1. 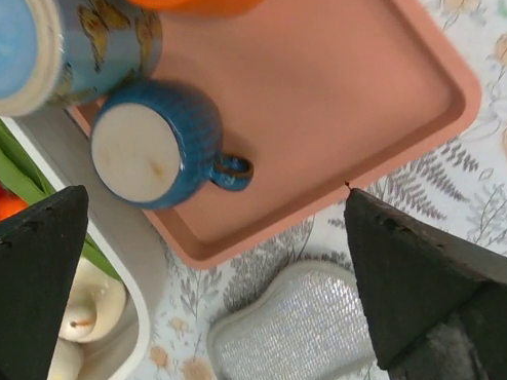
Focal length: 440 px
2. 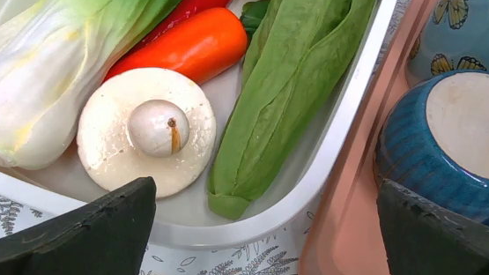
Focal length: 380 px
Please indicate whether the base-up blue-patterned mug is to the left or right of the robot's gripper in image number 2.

Right.

